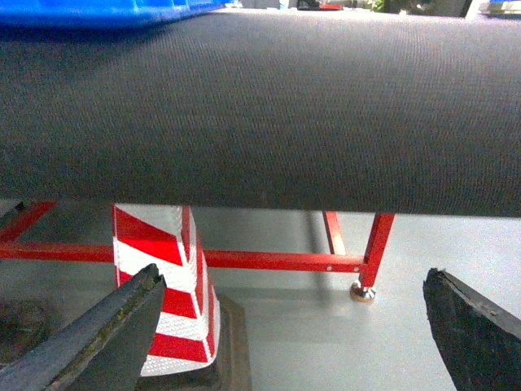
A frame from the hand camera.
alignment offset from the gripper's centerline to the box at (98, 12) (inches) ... left by 2.9; up by 2.8
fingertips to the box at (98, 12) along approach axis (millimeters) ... 67
